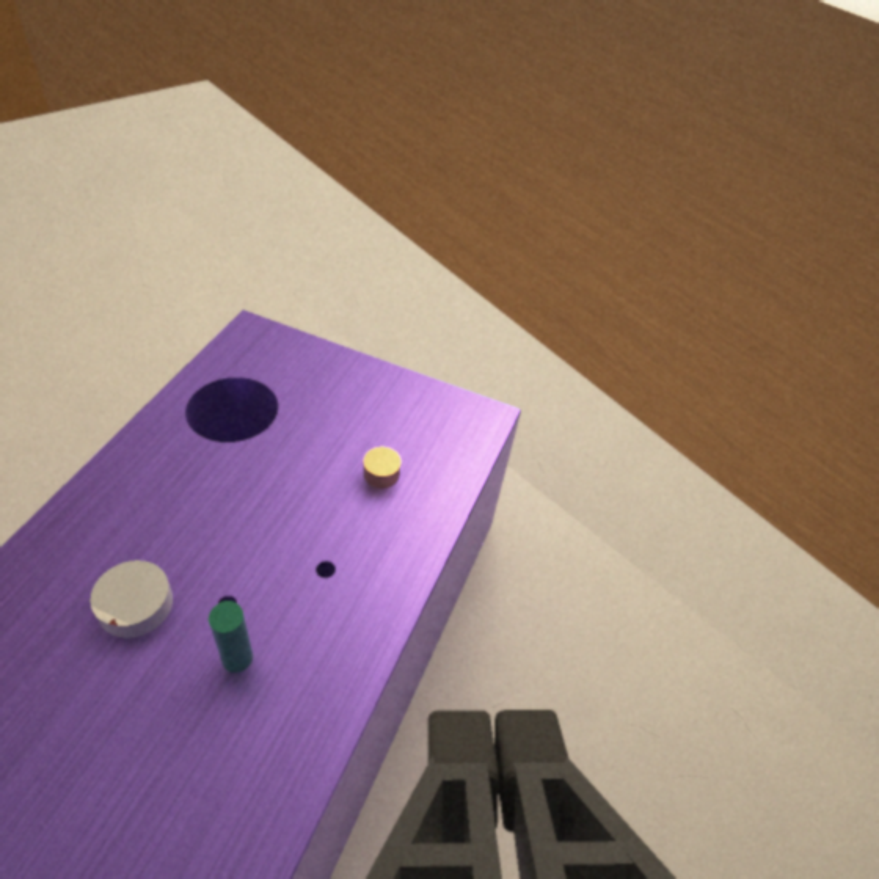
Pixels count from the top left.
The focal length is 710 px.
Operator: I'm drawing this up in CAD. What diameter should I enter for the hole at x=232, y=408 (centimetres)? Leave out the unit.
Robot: 3.1
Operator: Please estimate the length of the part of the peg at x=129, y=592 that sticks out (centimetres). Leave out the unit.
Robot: 0.7
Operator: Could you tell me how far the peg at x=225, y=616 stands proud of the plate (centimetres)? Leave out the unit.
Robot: 2.3
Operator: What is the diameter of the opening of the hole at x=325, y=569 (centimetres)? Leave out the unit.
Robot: 0.6
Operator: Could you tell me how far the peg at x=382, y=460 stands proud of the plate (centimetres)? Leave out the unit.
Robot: 0.7
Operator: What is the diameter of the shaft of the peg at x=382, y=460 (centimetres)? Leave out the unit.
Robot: 1.2
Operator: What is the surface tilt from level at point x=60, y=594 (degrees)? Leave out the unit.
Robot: 0
